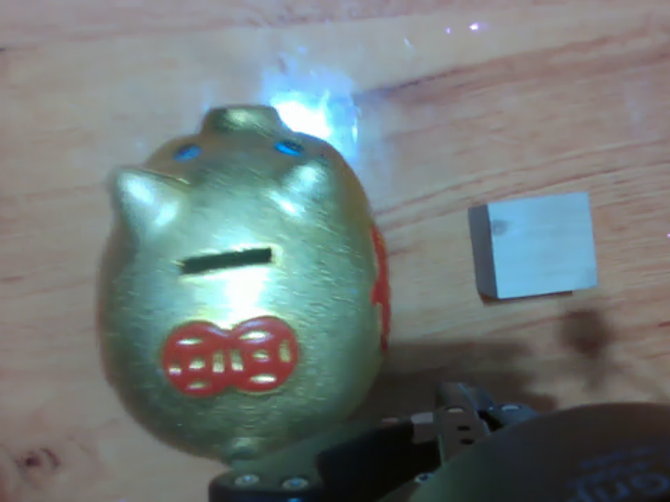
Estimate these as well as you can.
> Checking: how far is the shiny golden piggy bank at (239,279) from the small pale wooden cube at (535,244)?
The distance is about 15.4 centimetres.
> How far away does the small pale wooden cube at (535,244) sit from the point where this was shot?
It's about 31.1 centimetres away.
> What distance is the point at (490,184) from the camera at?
36.0 centimetres, roughly.
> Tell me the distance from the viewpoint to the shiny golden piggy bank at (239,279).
I'd estimate 23.9 centimetres.
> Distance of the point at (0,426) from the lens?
Roughly 35.8 centimetres.
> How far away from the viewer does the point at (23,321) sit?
The camera is 35.7 centimetres from the point at (23,321).
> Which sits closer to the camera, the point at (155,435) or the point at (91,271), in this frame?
It's the point at (155,435).
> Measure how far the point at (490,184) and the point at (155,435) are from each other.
Around 22.2 centimetres, point to point.
